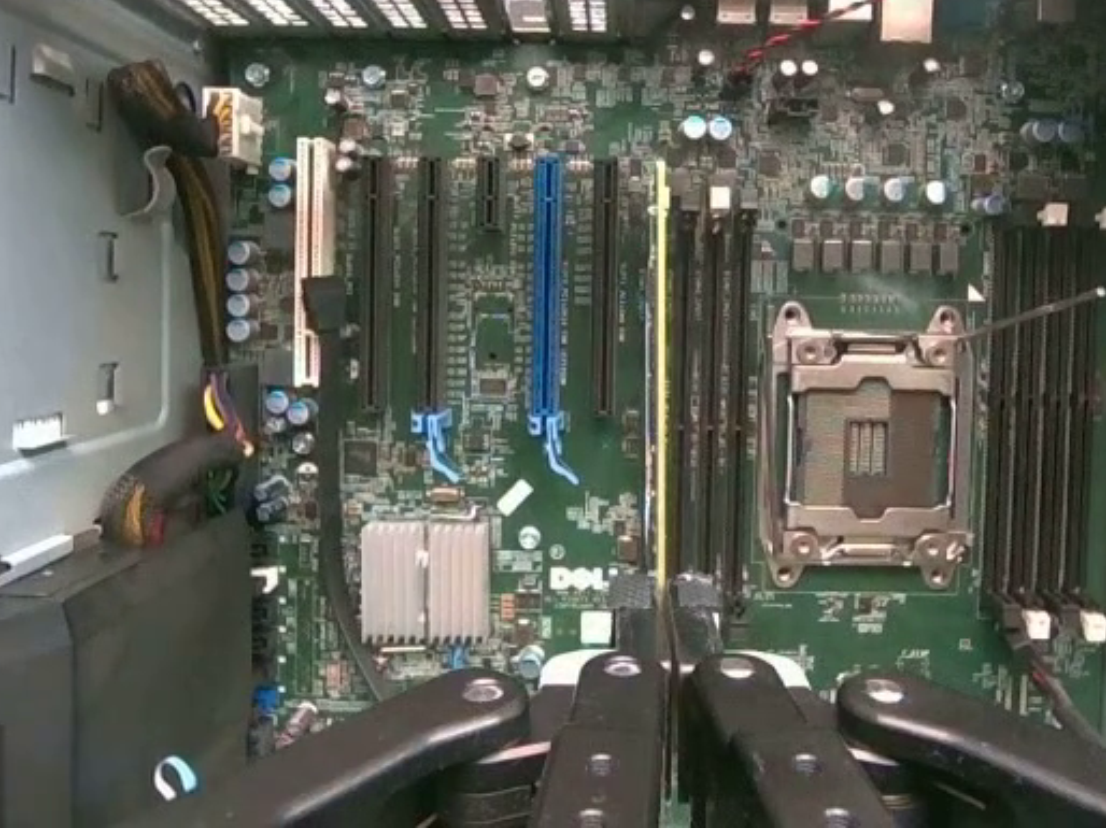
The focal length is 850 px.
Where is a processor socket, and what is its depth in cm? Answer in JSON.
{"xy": [866, 414], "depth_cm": 30.3}
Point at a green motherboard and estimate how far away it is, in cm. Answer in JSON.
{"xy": [870, 183], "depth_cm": 30.3}
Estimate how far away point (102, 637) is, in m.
0.201
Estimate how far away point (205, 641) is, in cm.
25.1
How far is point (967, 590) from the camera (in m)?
0.308
